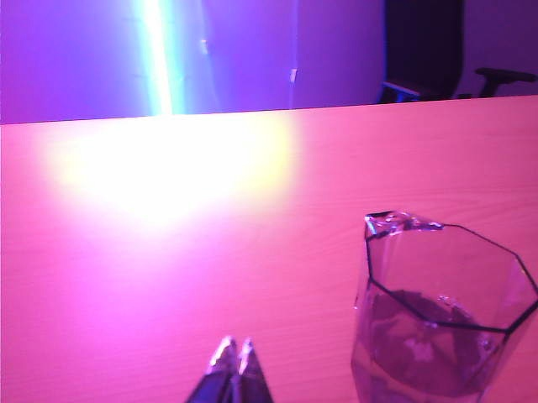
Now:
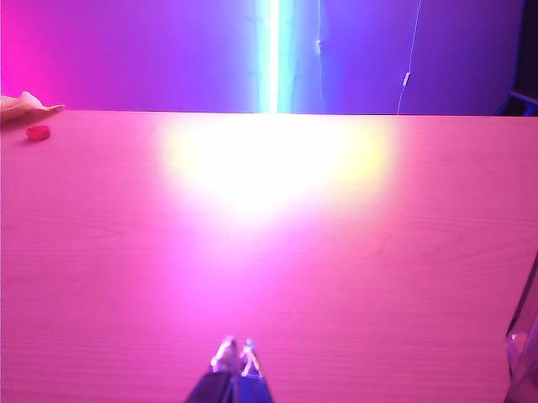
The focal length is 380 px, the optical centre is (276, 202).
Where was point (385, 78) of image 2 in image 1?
[274, 75]
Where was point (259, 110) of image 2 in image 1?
[151, 113]
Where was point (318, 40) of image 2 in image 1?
[203, 40]
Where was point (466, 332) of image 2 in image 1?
[326, 307]
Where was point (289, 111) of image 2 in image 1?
[184, 112]
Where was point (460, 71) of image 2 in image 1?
[340, 65]
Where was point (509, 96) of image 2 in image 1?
[383, 86]
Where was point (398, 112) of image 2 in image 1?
[290, 106]
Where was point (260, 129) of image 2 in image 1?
[136, 134]
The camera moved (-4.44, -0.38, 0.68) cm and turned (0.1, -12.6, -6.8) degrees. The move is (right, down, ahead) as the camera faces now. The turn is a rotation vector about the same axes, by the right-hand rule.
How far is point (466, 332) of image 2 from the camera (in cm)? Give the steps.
Same point in image 1: (326, 307)
Lens distortion: small
Without the rotation = (326, 307) rotated by (-0.1, 12.6, 6.8) degrees = (401, 324)
Shift in x = 401 − 466 = -65 px
Pixels from centre = 401 − 276 = 125 px
Depth = (focal length × move right − pixels from centre × move ahead) ÷ shift = (380 × (-4.44) − 125 × 0.68) ÷ (-65) = (-1687.2 − 85) ÷ (-65) = -1772.2 ÷ (-65) = 27.3 cm
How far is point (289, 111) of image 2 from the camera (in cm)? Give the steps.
Same point in image 1: (184, 112)
Lens distortion: small
Without the rotation = (184, 112) rotated by (-0.1, 12.6, 6.8) degrees = (280, 110)
Shift in x = 280 − 289 = -9 px, too small to triangulate
Depth by eye ≈ 188.5 cm
